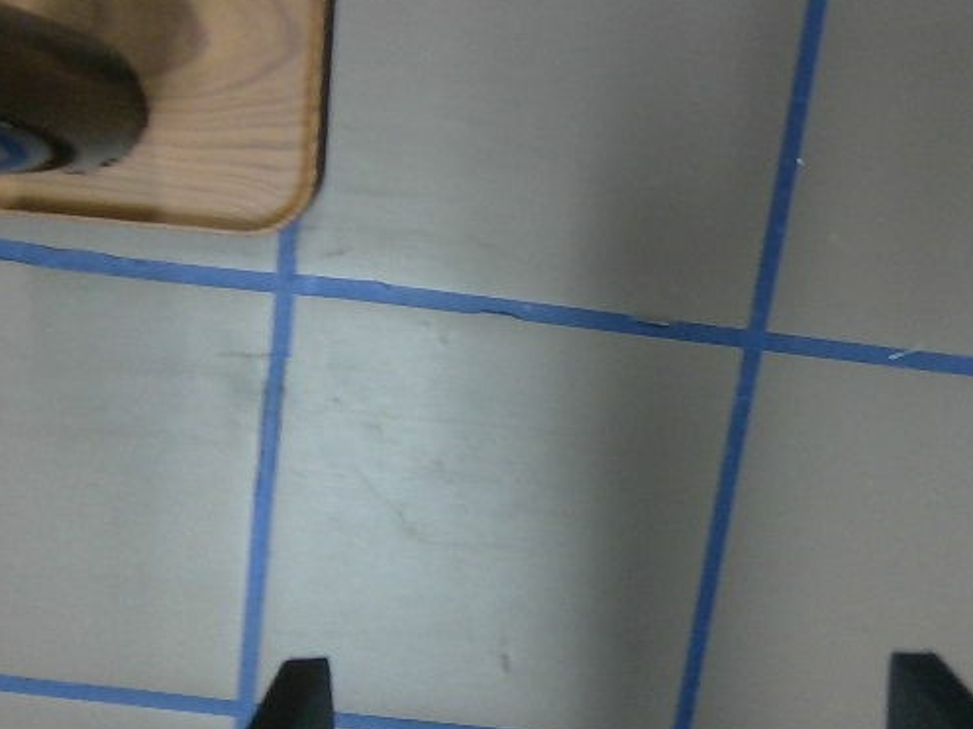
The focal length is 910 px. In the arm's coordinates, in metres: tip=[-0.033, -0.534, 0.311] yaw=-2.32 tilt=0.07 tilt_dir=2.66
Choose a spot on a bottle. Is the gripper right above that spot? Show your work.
Bottle: at (6, 93)
Spot straight below the gripper: (546, 359)
Error right in the image ≈ -0.191 m
Error up in the image ≈ 0.122 m
Image right, in the arm's axes = (cos(yaw), sin(yaw)) = (cos(-2.32), sin(-2.32)) = (-0.681, -0.732)
Image up, in the arm's axes = (-sin(yaw), cos(yaw)) = (0.732, -0.681)
Move = error right × image right + error up × image up = -0.191 × (-0.681, -0.732) + 0.122 × (0.732, -0.681) = (0.219, 0.057) m
New position = tip + move = (-0.033, -0.534) + (0.219, 0.057) = (0.186, -0.477) m
Length of the move = √(0.219² + 0.057²) = 0.226 m
Lined up (within 0.02 m)? 0.226 ≥ 0.02, so no
